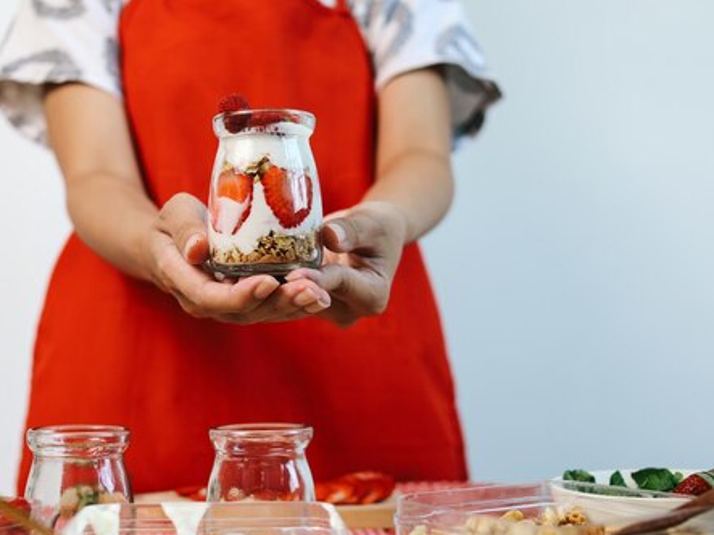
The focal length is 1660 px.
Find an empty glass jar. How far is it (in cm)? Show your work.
Pixel: (260, 463)
Endpoints: (213, 466), (308, 463)
Size in pixels = √((308 − 213)² + (466 − 463)²) = 95 px
Actual size ≈ 5.0 cm
Depth = focal length × actual size / size in pixels = 1660 × 5.0 / 95 = 87.4 cm
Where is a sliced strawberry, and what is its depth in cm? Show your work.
Pixel: (287, 194)
Endpoints: (266, 161), (302, 221)
Size in pixels = √((302 − 266)² + (221 − 161)²) = 70 px
Actual size ≈ 3.9 cm
Depth = focal length × actual size / size in pixels = 1660 × 3.9 / 70 = 92.5 cm
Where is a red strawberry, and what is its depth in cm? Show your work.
Pixel: (236, 195)
Endpoints: (224, 232), (237, 173)
Size in pixels = √((237 − 224)² + (232 − 173)²) = 60 px
Actual size ≈ 3.4 cm
Depth = focal length × actual size / size in pixels = 1660 × 3.4 / 60 = 94.1 cm
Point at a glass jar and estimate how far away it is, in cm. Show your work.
Pixel: (263, 194)
Endpoints: (263, 273), (265, 110)
Size in pixels = √((265 − 263)² + (273 − 110)²) = 163 px
Actual size ≈ 9.1 cm
Depth = focal length × actual size / size in pixels = 1660 × 9.1 / 163 = 92.7 cm
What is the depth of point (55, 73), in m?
1.269
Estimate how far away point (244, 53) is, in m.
1.287
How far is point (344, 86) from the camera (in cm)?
130.8
